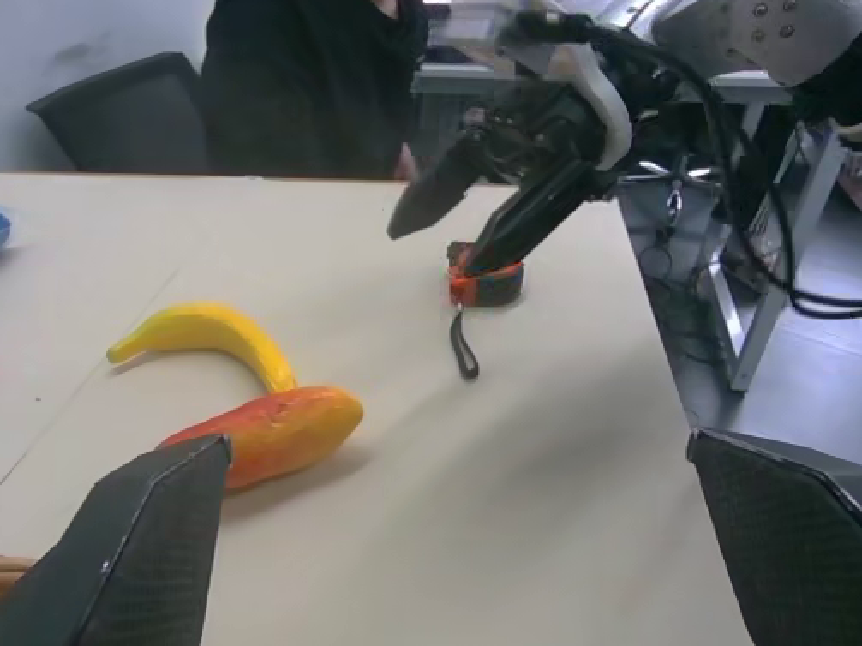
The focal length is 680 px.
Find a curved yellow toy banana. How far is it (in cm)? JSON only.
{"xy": [209, 326], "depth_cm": 47.9}
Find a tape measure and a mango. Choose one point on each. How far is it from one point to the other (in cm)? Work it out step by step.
Tape measure: at (496, 287), depth: about 51.2 cm
Mango: at (283, 432), depth: about 35.0 cm
Gap in the image plane: about 17.2 cm
Depth gap = 51.2 - 35.0 = 16.2 cm
Total distance = sqrt(gap in the image plane^2 + depth gap^2) = sqrt(17.2^2 + 16.2^2) = 23.6 cm
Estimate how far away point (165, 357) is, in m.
0.495
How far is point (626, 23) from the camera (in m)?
0.292
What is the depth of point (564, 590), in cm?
31.4
